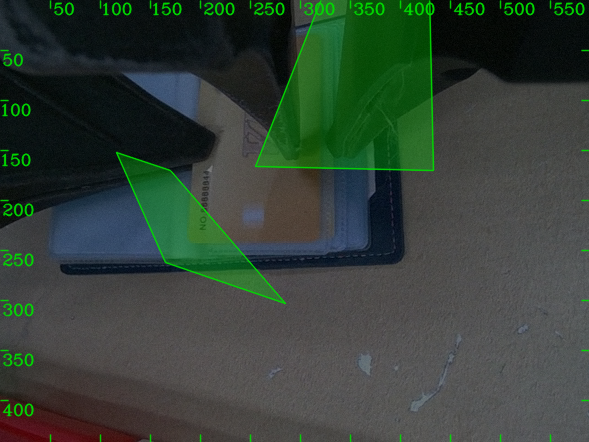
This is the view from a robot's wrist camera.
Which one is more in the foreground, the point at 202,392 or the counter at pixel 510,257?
counter at pixel 510,257
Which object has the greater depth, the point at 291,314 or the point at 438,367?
point at 291,314
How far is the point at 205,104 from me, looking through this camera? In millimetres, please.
170
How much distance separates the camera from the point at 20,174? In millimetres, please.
129
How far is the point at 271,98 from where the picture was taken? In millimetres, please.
86
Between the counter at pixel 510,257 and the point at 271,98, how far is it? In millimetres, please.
96
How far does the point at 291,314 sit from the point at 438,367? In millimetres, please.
57
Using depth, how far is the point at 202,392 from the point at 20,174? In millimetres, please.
108
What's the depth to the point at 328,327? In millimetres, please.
150
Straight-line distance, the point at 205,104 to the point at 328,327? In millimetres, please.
106
